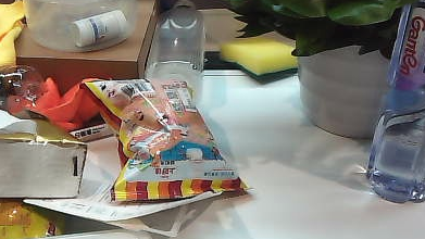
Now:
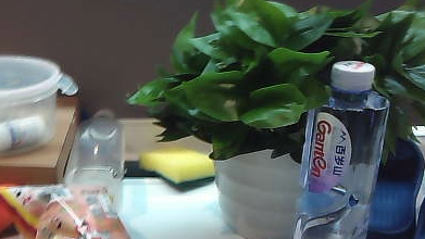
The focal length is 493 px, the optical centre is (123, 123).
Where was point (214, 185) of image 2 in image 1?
[296, 78]
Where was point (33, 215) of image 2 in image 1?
[117, 107]
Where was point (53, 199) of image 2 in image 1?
[136, 93]
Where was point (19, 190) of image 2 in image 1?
[104, 84]
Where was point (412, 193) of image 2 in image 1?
out of view
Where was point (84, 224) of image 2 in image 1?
[164, 117]
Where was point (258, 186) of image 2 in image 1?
[341, 81]
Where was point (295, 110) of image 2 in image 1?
[388, 6]
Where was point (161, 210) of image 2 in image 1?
[240, 102]
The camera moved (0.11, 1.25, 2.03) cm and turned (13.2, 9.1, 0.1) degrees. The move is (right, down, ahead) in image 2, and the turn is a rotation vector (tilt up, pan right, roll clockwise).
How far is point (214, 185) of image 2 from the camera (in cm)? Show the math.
Match in image 1: (296, 78)
Lens distortion: small
With the camera's turn undone = (296, 78) rotated by (-13.2, -9.1, -0.1) degrees = (212, 192)
Parallax in y = 192 - 185 = 7 px, too small to triangulate
Depth by eye ≈ 69.4 cm
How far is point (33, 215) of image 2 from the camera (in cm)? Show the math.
Match in image 1: (117, 107)
Lens distortion: small
With the camera's turn undone = (117, 107) rotated by (-13.2, -9.1, -0.1) degrees = (37, 223)
Parallax in y = 223 - 215 = 8 px, too small to triangulate
Depth by eye ≈ 49.7 cm
